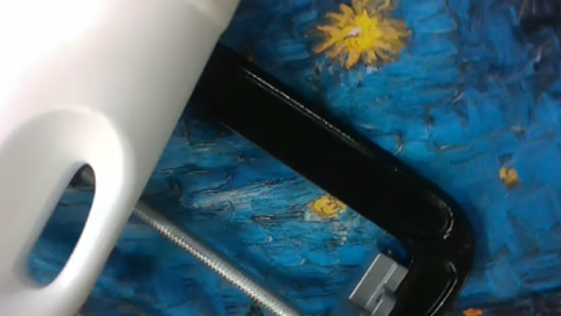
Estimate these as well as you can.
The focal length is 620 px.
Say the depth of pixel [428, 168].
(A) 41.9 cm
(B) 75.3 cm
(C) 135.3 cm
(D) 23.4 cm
(A) 41.9 cm

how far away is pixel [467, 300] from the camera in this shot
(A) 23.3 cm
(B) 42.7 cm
(B) 42.7 cm

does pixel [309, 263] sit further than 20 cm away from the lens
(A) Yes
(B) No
(A) Yes

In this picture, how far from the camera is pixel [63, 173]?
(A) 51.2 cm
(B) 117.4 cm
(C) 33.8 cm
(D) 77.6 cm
(C) 33.8 cm

